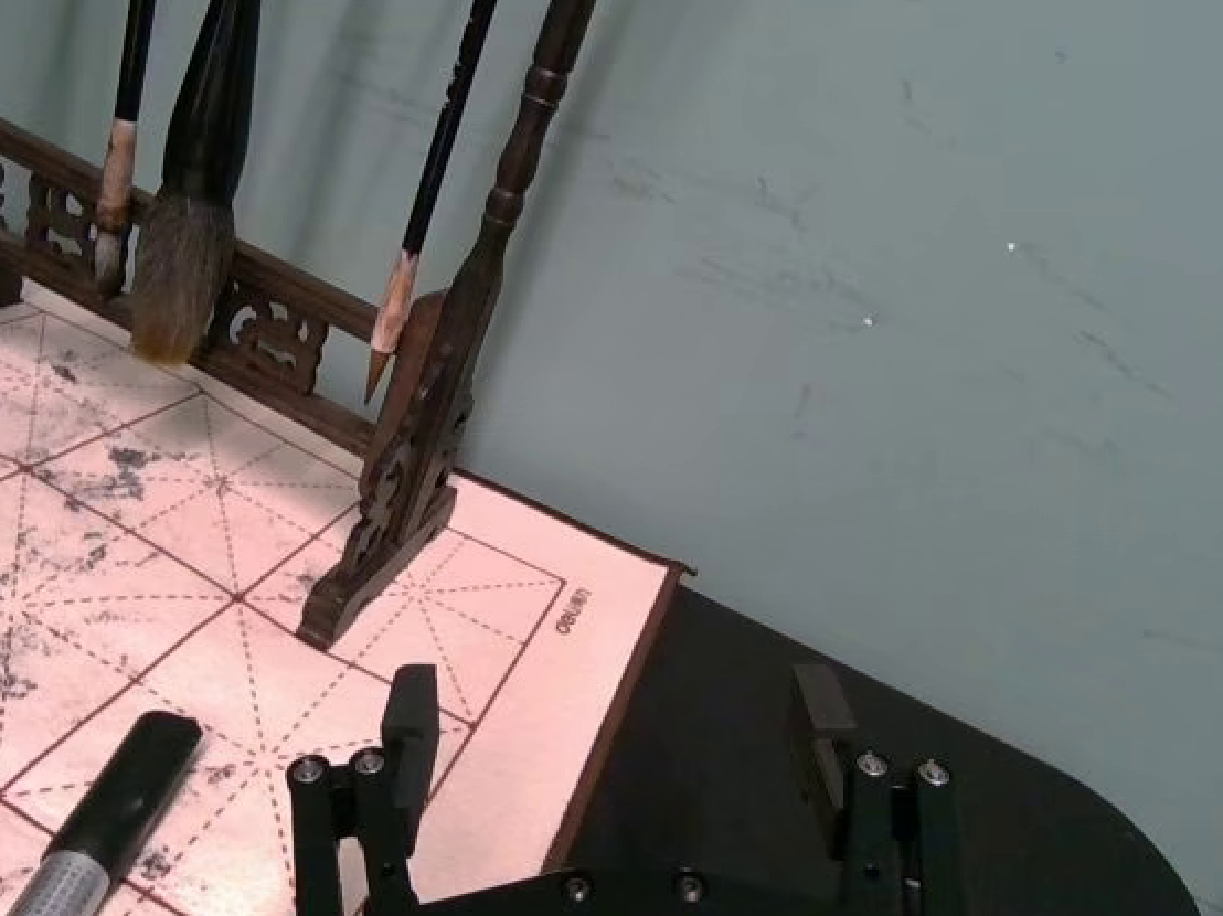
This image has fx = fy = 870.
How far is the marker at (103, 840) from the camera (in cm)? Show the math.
True span: about 2.0 cm
Edges: (67, 816), (133, 861)
Span in the image = sqrt((133 - 67)^2 + (861 - 816)^2) = 80 px
Distance = focal length * true span / span in the image = 870 * 2.0 / 80 = 21.8 cm
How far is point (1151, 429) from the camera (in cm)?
35.9
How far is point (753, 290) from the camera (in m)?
0.39
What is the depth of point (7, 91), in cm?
45.8
